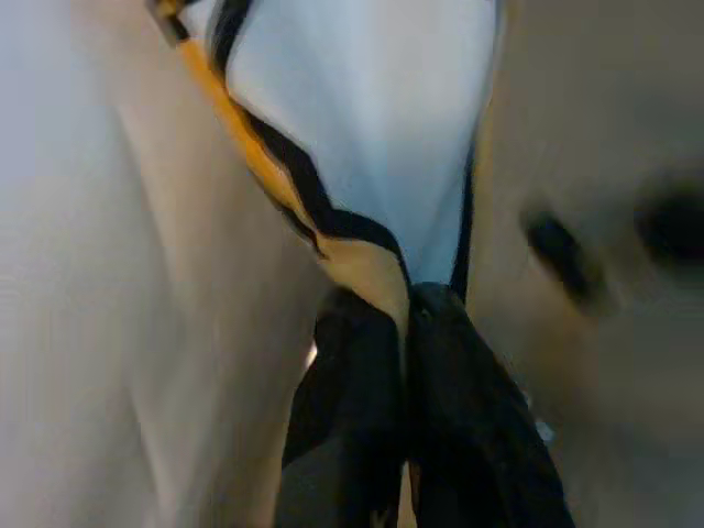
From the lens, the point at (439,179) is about 9.3 cm away.
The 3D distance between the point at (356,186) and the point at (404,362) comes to 3.3 cm.
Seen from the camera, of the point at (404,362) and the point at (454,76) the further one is the point at (454,76).
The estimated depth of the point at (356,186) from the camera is 8.2 cm.
